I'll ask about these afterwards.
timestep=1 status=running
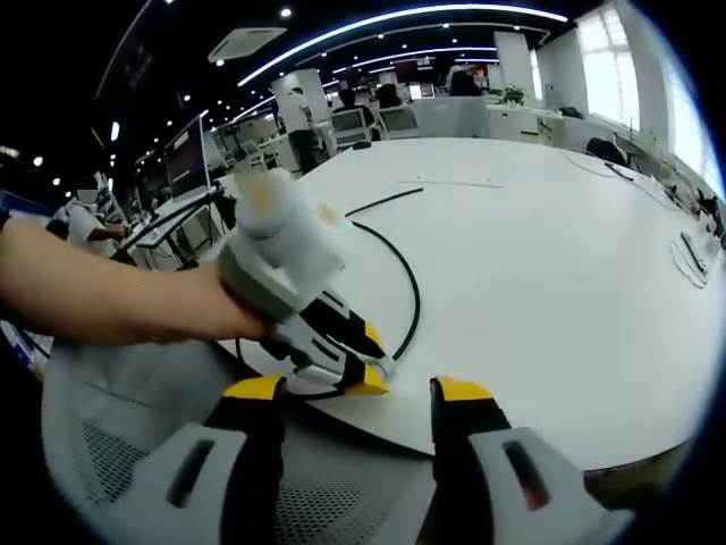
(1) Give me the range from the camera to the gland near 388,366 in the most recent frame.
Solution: 231 millimeters
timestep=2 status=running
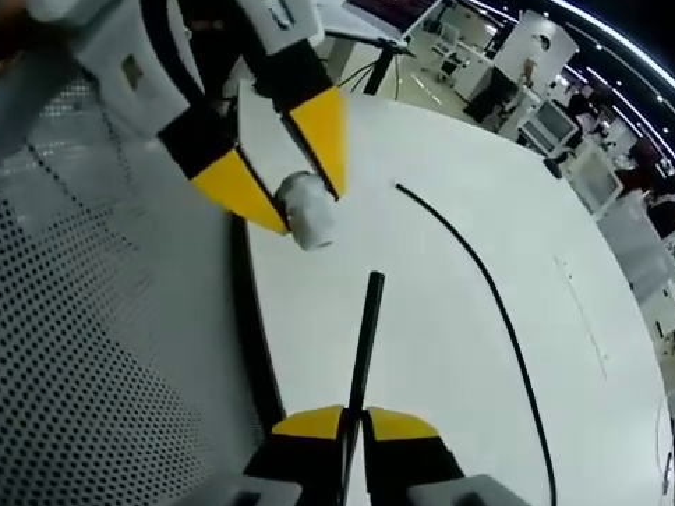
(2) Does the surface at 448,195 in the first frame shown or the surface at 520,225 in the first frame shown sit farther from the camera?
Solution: the surface at 448,195 in the first frame shown
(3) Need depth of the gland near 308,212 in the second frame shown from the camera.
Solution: 114 millimeters
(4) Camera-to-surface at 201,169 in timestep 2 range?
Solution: 95 millimeters
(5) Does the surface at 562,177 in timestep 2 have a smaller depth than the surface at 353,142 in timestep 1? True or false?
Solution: true
